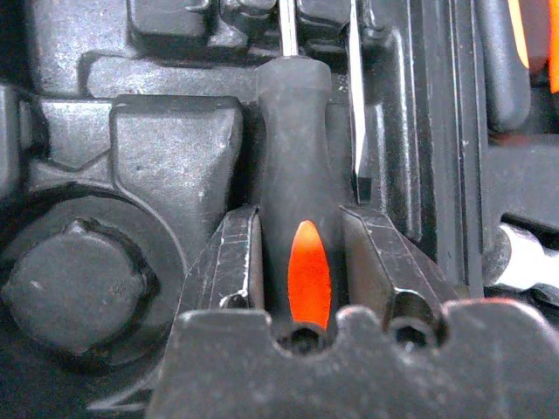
> What's the distance to the point at 431,24 from the camera position? (Unit: cm)
~10 cm
> Estimate depth: the point at 33,60. (Unit: cm)
~9 cm
> I need to know: is the point at 129,44 over 5 cm from the camera?
yes
> So how far is the point at 191,283 from the point at 33,60? (Unit: cm)
~8 cm
> Checking: how far is the point at 293,278 from my camera right now? (Unit: cm)
~8 cm
